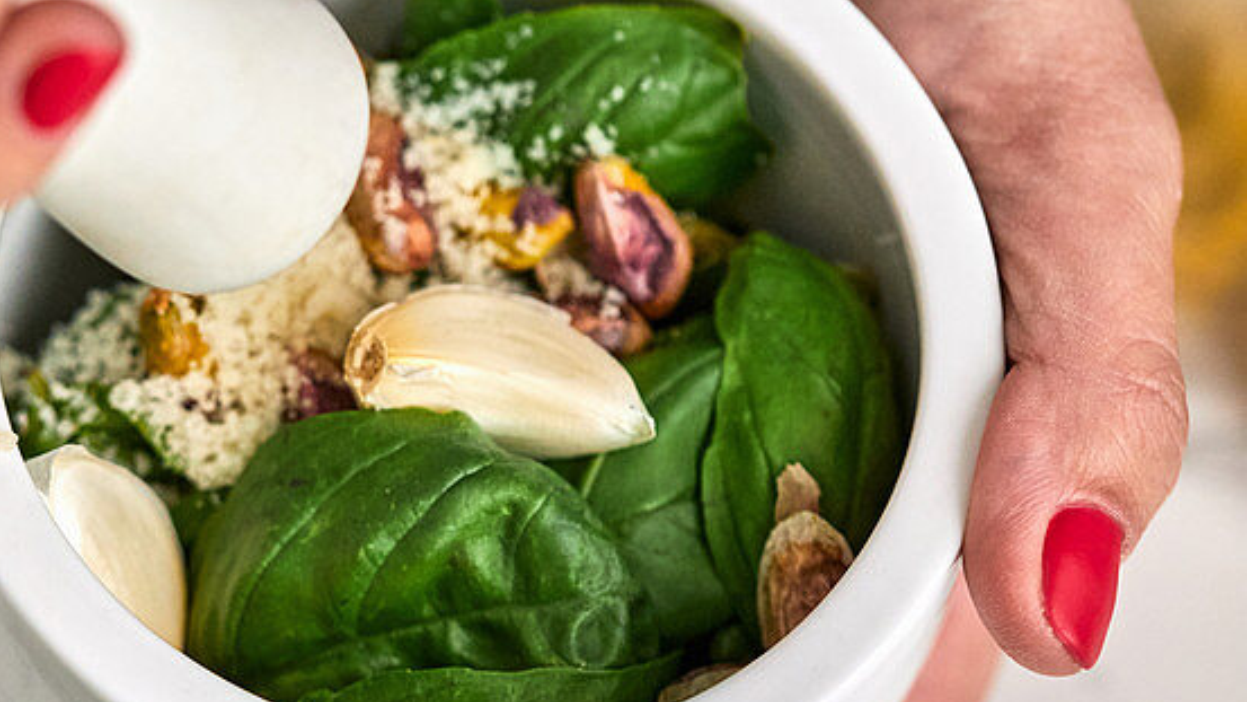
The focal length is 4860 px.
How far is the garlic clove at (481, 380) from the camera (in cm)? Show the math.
Edge pixels: (352, 331), (653, 421)
Real span ≈ 2.9 cm
Span in the image = √((653 - 352)² + (421 - 331)²) = 314 px
Distance = focal length × real span / span in the image = 4860 × 2.9 / 314 = 44.9 cm
